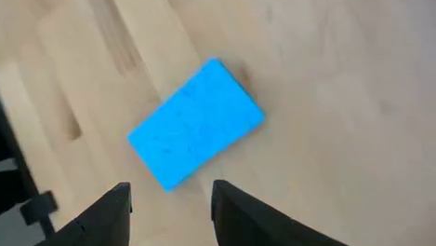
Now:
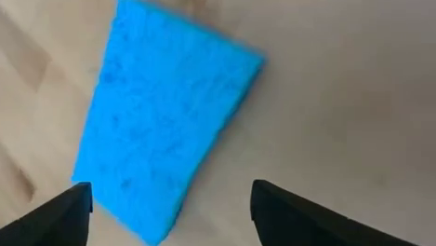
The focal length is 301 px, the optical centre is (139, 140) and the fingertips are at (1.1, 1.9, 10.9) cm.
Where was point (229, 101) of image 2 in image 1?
[241, 131]
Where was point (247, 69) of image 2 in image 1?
[256, 119]
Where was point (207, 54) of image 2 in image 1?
[239, 104]
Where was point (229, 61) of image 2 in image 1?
[248, 111]
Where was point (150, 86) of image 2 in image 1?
[205, 108]
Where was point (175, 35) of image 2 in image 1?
[229, 89]
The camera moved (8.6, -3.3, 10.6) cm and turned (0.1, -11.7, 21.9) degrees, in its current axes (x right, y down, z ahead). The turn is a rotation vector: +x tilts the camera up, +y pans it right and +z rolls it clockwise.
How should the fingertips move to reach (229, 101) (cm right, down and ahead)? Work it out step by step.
Match in image 1: (241, 131)
Lens distortion: small
Corrected for the turn = (241, 131) rotated by (-0.1, 11.7, -21.9) degrees = (302, 77)
Shift in x = 302 - 229 = 73 px
Pixels from centre = 302 - 139 = 163 px
Depth = (focal length · move right - pixels from centre · move ahead) / shift = (301 · 8.6 - 163 · 10.6) / 73 = (2588.6 - 1727.8) / 73 = 860.8 / 73 = 11.8 cm
Right of the camera = (x - centre x) · depth / focal length = (229 - 139) · 11.8 / 301 = 3.5 cm
Down from the camera = (y - centre y) · depth / focal length = (101 - 140) · 11.8 / 301 = -1.5 cm
Offset = (right, down, depth) - fingertips = (3.5, -1.5, 11.8) - (1.1, 1.9, 10.9) = (2.4, -3.4, 0.9) cm
If I closed now, would that point be between the fingertips? no
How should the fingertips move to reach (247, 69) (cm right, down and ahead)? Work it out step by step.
Match in image 1: (256, 119)
Lens distortion: small
Corrected for the turn = (256, 119) rotated by (-0.1, 11.7, -21.9) degrees = (314, 58)
Shift in x = 314 - 247 = 67 px
Pixels from centre = 314 - 139 = 175 px
Depth = (focal length · move right - pixels from centre · move ahead) / shift = (301 · 8.6 - 175 · 10.6) / 67 = (2588.6 - 1855) / 67 = 733.6 / 67 = 10.9 cm
Right of the camera = (x - centre x) · depth / focal length = (247 - 139) · 10.9 / 301 = 3.9 cm
Down from the camera = (y - centre y) · depth / focal length = (69 - 140) · 10.9 / 301 = -2.6 cm
Offset = (right, down, depth) - fingertips = (3.9, -2.6, 10.9) - (1.1, 1.9, 10.9) = (2.8, -4.5, 0.0) cm
If I closed now, would that point be between the fingertips? no
